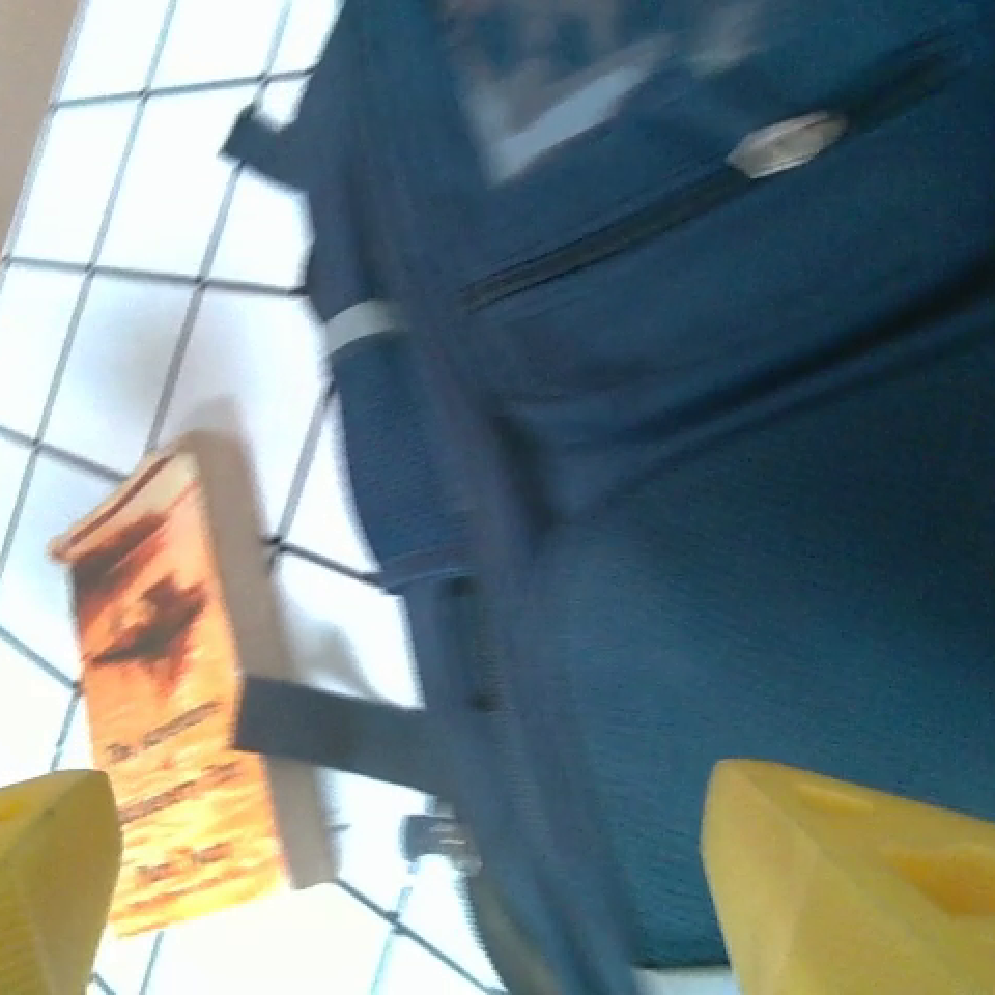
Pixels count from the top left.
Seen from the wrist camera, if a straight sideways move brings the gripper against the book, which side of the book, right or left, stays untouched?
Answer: left
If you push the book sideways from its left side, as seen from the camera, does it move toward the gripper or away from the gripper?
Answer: toward the gripper
